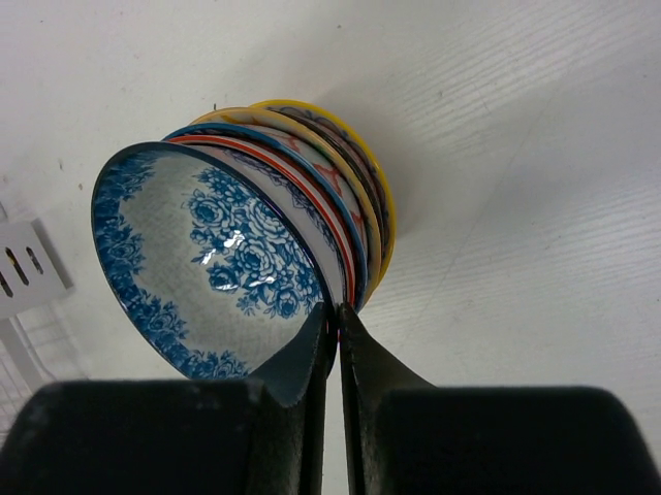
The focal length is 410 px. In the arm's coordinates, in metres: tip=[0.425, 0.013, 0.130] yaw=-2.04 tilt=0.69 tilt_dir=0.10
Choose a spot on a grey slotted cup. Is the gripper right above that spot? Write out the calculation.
Grey slotted cup: pixel (26, 270)
Where the gripper would land: (352, 286)
Gap right in the image ≈ -0.351 m
Gap up in the image ≈ -0.064 m (measured parallel to the ground, though from here the point appears above the landing spot)
Image right, in the arm's axes = (cos(yaw), sin(yaw)) = (cos(-2.04), sin(-2.04)) = (-0.452, -0.892)
Image up, in the arm's axes = (-sin(yaw), cos(yaw)) = (0.892, -0.452)
Move = gap right × image right + gap up × image up = -0.351 × (-0.452, -0.892) + (-0.064) × (0.892, -0.452) = (0.102, 0.342) m
Goal = tip + move = (0.425, 0.013) + (0.102, 0.342) = (0.527, 0.355) m
Length of the move = √(0.102² + 0.342²) = 0.357 m
Lined up (within 0.02 m)? 0.357 ≥ 0.02, so no
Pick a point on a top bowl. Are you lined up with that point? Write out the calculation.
Top bowl: pixel (212, 258)
Where the gripper would land: (352, 286)
Gap right in the image ≈ -0.077 m
Gap up in the image ≈ 0.000 m
Image right, in the arm's axes = (cos(yaw), sin(yaw)) = (cos(-2.04), sin(-2.04)) = (-0.452, -0.892)
Image up, in the arm's axes = (-sin(yaw), cos(yaw)) = (0.892, -0.452)
Move = gap right × image right + gap up × image up = -0.077 × (-0.452, -0.892) + 0.000 × (0.892, -0.452) = (0.035, 0.069) m
Goal = tip + move = (0.425, 0.013) + (0.035, 0.069) = (0.460, 0.082) m
Length of the move = √(0.035² + 0.069²) = 0.077 m
Lined up (within 0.02 m)? 0.077 ≥ 0.02, so no
